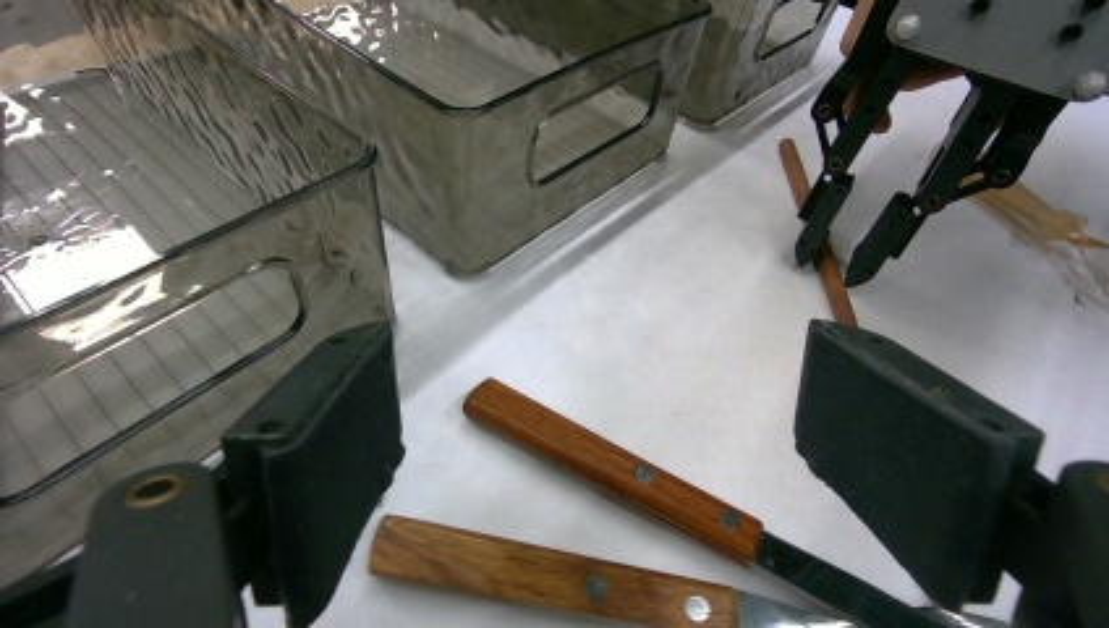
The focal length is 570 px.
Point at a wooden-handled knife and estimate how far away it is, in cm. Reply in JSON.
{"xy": [649, 488], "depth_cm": 17.0}
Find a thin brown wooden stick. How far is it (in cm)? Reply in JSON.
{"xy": [788, 150], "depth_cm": 32.0}
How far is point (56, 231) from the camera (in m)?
0.227
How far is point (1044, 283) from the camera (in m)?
0.270
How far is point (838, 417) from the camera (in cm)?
8.7
